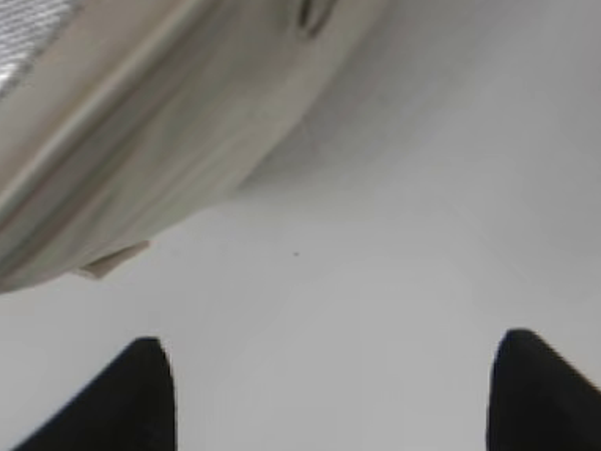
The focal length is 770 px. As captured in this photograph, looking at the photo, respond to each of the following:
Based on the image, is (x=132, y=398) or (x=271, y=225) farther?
(x=271, y=225)

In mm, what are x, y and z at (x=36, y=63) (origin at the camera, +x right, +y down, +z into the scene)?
(-43, -27, 131)

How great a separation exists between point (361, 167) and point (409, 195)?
19 millimetres

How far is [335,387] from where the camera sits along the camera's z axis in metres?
0.269

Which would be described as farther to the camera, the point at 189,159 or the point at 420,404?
the point at 420,404

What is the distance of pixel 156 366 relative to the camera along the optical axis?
109 mm

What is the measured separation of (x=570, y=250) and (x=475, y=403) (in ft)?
0.199

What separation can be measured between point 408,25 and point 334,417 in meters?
0.136

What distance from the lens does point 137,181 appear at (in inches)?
6.13

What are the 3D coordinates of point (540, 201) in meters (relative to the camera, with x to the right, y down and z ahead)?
(0.078, -0.008, 0.247)

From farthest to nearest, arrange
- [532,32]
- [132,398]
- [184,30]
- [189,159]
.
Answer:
[532,32] > [189,159] > [184,30] > [132,398]

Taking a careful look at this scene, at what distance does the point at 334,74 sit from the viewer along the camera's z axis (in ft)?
0.830

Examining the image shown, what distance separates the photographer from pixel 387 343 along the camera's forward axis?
0.864ft

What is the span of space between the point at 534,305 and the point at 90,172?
6.47 inches

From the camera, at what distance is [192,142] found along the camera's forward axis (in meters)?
0.166

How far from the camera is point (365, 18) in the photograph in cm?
24.7

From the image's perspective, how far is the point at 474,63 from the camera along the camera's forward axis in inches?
9.68

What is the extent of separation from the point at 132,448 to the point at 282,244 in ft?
0.558

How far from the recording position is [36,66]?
0.131 metres

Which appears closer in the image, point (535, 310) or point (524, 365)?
point (524, 365)

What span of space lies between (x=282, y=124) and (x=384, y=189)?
4.4cm

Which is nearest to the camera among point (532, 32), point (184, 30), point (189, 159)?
point (184, 30)

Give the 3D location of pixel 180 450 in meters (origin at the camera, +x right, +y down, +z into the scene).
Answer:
(-0.044, 0.083, 0.285)
